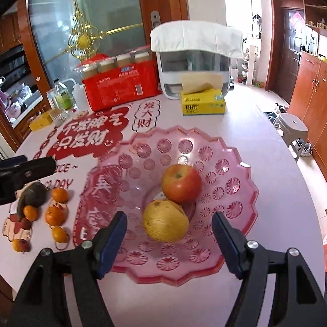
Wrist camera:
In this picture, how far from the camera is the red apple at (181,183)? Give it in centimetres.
22.9 cm from the camera.
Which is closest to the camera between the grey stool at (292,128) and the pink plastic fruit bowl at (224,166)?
The pink plastic fruit bowl is in front.
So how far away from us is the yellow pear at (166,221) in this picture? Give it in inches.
It's roughly 7.3 in from the lens.
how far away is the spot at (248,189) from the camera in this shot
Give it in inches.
The depth is 8.0 in.
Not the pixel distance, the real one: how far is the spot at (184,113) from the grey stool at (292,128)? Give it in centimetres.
~102.0 cm
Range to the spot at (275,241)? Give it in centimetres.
19.0 cm from the camera.
